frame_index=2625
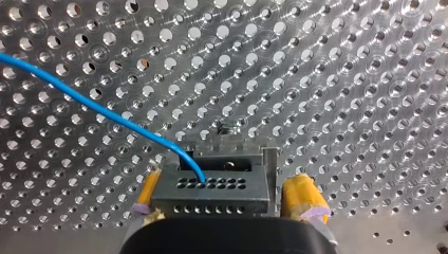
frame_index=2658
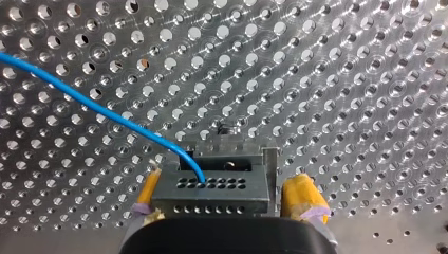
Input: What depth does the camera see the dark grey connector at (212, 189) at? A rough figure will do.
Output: around 125mm
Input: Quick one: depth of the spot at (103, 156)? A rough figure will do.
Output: around 271mm
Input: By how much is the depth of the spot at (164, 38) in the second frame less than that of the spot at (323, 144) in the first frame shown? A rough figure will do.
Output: 39mm
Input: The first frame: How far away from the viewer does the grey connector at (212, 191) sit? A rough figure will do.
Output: around 127mm
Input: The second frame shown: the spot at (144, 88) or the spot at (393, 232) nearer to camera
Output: the spot at (144, 88)
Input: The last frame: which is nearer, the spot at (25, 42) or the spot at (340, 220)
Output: the spot at (25, 42)
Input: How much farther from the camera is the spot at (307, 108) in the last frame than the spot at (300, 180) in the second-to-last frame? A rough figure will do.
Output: 116mm
